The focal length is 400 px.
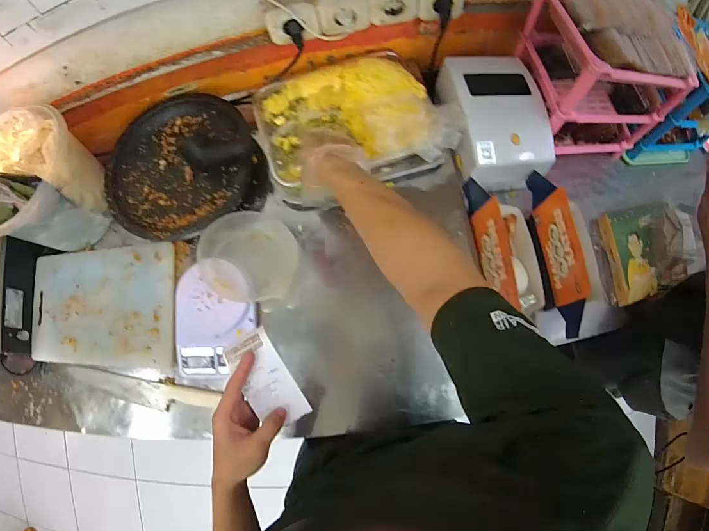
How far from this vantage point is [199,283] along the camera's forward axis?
0.602 meters

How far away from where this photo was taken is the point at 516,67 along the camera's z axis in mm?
628

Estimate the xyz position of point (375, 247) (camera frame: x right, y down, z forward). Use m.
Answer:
(0.023, -0.019, 0.421)

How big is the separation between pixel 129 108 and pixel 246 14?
34.8cm

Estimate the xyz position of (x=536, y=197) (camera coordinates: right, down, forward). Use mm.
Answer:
(345, -119, 671)

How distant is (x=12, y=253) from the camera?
0.581 m

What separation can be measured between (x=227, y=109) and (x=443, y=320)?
56.6 cm

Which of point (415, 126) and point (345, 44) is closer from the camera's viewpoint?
point (415, 126)

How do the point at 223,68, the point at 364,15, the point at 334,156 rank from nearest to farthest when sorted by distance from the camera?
the point at 334,156 → the point at 364,15 → the point at 223,68

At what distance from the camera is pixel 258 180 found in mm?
678

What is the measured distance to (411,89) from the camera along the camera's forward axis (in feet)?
2.040

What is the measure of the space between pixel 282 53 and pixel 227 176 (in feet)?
0.835

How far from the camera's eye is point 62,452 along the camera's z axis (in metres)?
1.363

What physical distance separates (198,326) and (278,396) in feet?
0.829

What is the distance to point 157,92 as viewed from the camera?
2.168 ft

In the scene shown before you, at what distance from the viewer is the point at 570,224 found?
0.569 m

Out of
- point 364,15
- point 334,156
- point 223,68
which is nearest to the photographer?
point 334,156

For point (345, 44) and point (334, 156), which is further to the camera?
point (345, 44)

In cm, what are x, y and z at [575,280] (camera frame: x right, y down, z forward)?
(36.7, 2.6, 57.2)

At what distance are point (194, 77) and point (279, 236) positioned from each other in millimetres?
353

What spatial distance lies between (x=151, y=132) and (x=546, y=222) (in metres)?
0.762

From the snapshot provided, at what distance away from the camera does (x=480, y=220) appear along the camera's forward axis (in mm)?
623
